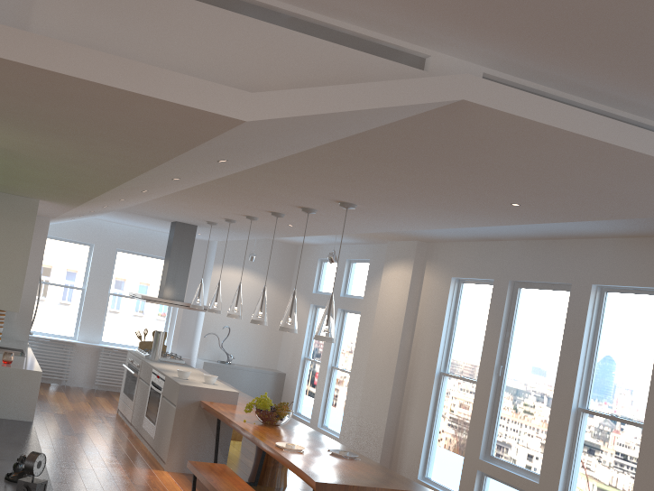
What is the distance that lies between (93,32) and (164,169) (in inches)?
61.3

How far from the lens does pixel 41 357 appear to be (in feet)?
37.9

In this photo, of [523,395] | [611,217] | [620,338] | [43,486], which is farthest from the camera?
[523,395]

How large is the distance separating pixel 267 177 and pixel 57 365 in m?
7.65

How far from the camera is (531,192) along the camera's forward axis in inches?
165

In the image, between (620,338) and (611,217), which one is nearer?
(611,217)

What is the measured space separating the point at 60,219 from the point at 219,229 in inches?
80.0

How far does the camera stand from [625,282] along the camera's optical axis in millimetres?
6230

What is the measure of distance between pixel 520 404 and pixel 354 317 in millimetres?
3728

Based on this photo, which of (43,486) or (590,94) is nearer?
(590,94)

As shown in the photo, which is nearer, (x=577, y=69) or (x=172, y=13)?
(x=172, y=13)

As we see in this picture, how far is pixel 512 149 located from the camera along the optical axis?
335 cm

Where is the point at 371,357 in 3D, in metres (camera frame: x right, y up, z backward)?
(0.52, -1.33, -9.42)

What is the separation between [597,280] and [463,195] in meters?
2.41

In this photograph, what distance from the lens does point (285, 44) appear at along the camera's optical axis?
8.70 feet

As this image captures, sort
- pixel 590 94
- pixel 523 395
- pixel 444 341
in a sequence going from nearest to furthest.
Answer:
pixel 590 94 < pixel 523 395 < pixel 444 341

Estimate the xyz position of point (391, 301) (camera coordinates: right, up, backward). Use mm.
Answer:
(744, -650, -9236)

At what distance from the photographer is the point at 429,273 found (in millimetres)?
8854

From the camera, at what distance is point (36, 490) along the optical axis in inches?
129

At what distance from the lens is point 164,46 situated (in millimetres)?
2493

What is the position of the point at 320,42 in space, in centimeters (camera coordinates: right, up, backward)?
(-2, 67, -270)

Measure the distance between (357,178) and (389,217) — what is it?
1.51 meters

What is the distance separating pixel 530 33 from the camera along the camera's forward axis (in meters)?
2.59
